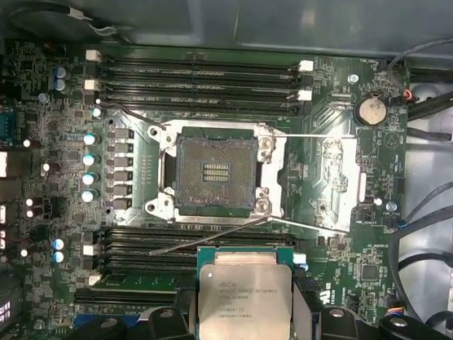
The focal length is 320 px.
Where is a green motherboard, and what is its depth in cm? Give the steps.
Location: (337, 120)
Endpoints: (24, 198), (401, 198)
Apparent size = 401 - 24 = 377 px
Actual size ≈ 28.6 cm
Distance from the camera = focal length * actual size / apparent size = 320 * 28.6 / 377 = 24.3 cm
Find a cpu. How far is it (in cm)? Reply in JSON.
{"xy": [242, 299], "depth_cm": 14.4}
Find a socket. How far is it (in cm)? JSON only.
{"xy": [215, 173], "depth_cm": 24.0}
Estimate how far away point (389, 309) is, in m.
0.23
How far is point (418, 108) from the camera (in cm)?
25.3
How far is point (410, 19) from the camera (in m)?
0.18
